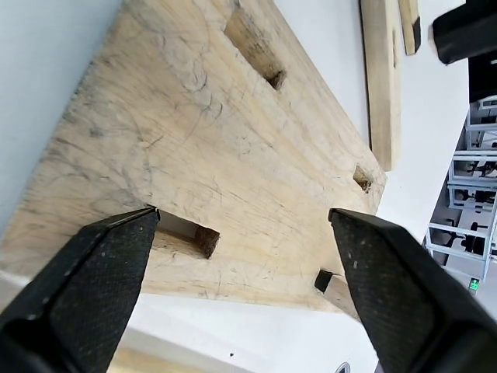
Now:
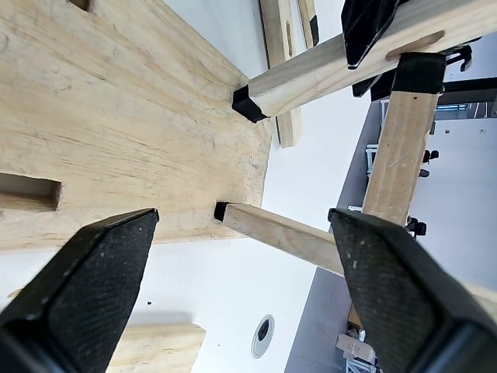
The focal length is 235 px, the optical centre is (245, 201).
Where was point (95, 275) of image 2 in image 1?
on the gripper
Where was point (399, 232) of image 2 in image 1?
on the gripper
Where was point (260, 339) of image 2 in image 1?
out of view
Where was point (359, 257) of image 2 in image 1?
on the gripper
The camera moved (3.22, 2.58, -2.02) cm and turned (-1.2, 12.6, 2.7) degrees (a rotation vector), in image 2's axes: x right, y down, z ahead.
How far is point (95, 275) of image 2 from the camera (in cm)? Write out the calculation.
In image 1: it moves with the camera, so can't triangulate
Depth by eye ~ 6.3 cm
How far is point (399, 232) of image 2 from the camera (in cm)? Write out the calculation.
In image 1: it moves with the camera, so can't triangulate
Depth by eye ~ 6.8 cm
